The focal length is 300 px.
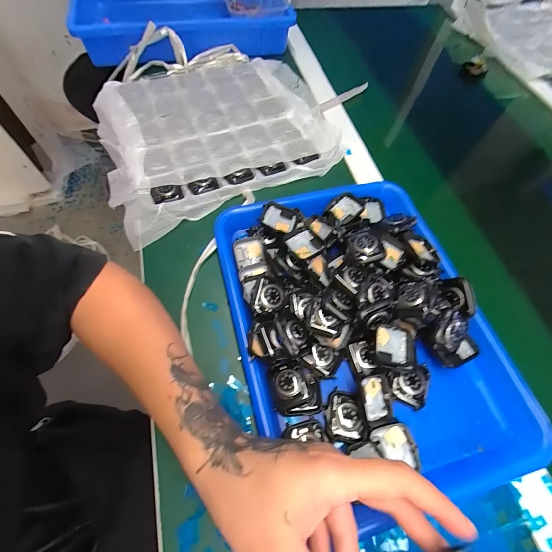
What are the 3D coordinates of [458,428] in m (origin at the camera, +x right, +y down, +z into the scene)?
(0.175, 0.147, 0.285)

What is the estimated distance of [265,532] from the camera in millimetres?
163

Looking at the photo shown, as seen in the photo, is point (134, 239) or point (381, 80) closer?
point (134, 239)

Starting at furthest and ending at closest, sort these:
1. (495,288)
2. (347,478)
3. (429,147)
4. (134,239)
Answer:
(495,288), (429,147), (134,239), (347,478)

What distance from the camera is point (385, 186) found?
38.2 cm

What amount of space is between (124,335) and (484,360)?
1.132ft

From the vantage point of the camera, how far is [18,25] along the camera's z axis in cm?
92.3

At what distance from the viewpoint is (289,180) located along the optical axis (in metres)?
0.417

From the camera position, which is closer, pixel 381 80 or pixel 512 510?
pixel 512 510

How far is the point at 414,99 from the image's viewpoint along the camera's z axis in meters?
0.911

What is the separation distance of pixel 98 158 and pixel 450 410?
5.508ft

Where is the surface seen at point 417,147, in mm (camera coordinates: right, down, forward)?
(555, -505, 1161)

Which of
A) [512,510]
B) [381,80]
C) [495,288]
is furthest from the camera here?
[495,288]

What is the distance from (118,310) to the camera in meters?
0.271

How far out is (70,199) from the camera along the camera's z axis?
1292 millimetres

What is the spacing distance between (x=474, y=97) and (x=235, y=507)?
4.114ft

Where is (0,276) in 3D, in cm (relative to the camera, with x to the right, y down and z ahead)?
(-22.3, 0.1, 24.0)

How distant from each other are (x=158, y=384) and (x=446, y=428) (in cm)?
26.9

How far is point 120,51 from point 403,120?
87.3 centimetres

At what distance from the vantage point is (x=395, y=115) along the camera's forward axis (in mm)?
998

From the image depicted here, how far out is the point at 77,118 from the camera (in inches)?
52.38

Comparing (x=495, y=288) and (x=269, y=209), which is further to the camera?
(x=495, y=288)

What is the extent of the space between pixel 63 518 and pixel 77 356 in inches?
33.16
